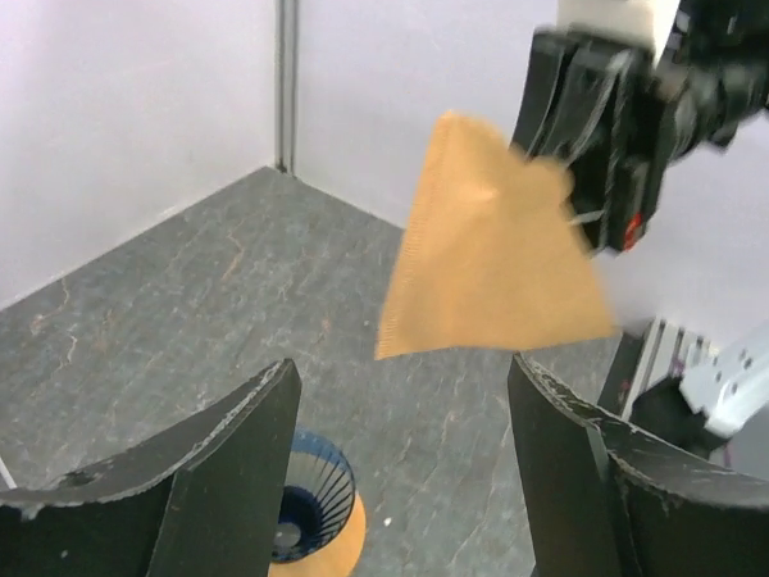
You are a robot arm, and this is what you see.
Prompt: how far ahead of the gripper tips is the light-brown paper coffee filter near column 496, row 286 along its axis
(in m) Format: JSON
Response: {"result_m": 0.074}

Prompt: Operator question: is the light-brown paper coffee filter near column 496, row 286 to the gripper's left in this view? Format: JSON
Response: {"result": false}

